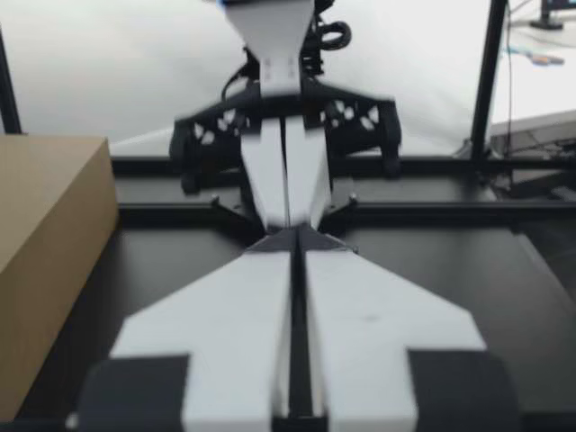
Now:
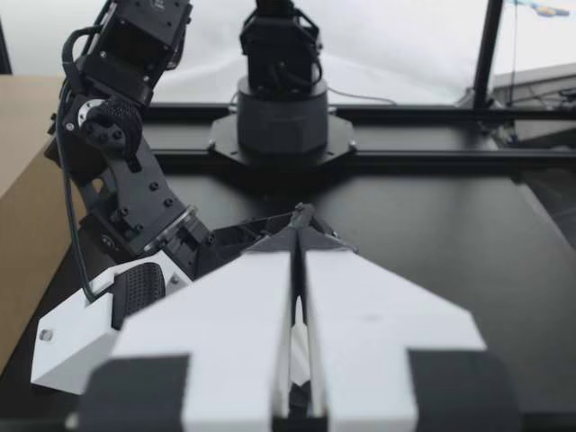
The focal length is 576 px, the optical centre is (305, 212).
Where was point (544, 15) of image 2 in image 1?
[539, 64]
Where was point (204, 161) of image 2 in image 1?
[206, 216]
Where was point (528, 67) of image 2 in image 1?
[525, 117]
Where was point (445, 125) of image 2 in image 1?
[444, 177]
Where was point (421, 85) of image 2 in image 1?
[420, 136]
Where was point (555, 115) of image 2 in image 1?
[552, 165]
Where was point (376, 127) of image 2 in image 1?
[376, 179]
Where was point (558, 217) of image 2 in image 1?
[558, 268]
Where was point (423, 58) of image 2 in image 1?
[421, 110]
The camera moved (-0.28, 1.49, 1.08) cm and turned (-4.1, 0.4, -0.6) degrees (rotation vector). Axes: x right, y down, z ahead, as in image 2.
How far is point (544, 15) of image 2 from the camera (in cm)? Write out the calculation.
In image 1: (539, 64)
Lens distortion: small
Without the rotation = (539, 64) rotated by (4.1, -0.4, 0.6) degrees = (541, 22)
Disparity in y = 22 - 15 = 7 px, too small to triangulate
Estimated depth: about 140.0 cm
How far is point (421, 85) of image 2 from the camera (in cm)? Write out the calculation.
In image 1: (420, 136)
Lens distortion: small
Without the rotation = (420, 136) rotated by (4.1, -0.4, 0.6) degrees = (418, 95)
Disparity in y = 95 - 85 = 10 px
Pixels from centre = 95 - 212 = -117 px
Depth = (focal length * move down - pixels from centre * move ahead) / disparity = (576 * 1.49 - (-117) * 1.08) / 10 = (858.24 - (-126.36)) / 10 = 984.6 / 10 = 98.5 cm
